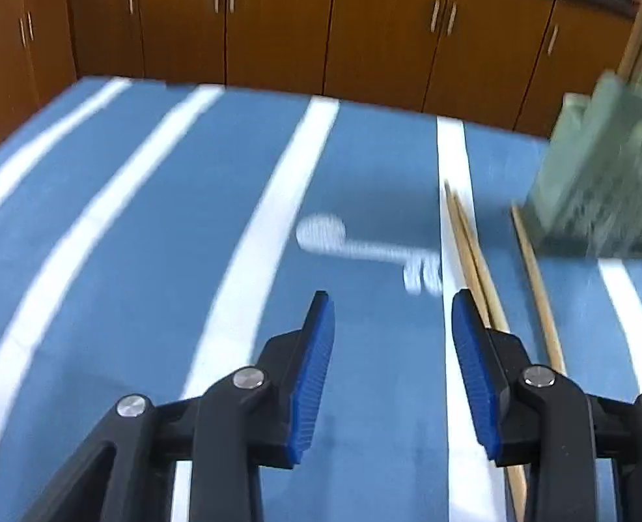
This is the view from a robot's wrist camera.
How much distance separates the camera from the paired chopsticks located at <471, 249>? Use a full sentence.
Relative to the camera, the paired chopsticks located at <471, 249> sit at a depth of 0.262 meters.

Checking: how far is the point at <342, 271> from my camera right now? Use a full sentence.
The range from the camera to the point at <342, 271> is 0.249 meters.

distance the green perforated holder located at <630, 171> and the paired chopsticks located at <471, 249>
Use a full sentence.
The distance separating the green perforated holder located at <630, 171> and the paired chopsticks located at <471, 249> is roughly 0.124 meters.

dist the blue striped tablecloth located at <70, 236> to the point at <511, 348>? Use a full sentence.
The distance separating the blue striped tablecloth located at <70, 236> and the point at <511, 348> is roughly 0.283 meters.

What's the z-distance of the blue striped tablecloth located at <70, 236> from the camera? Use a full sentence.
The distance between the camera and the blue striped tablecloth located at <70, 236> comes out to 0.251 meters.

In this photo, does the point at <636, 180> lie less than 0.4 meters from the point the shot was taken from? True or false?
true

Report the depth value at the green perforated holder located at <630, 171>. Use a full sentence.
The green perforated holder located at <630, 171> sits 0.197 meters from the camera.

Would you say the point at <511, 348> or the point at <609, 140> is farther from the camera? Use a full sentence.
Checking the point at <511, 348> against the point at <609, 140>, the farther from the camera turns out to be the point at <609, 140>.

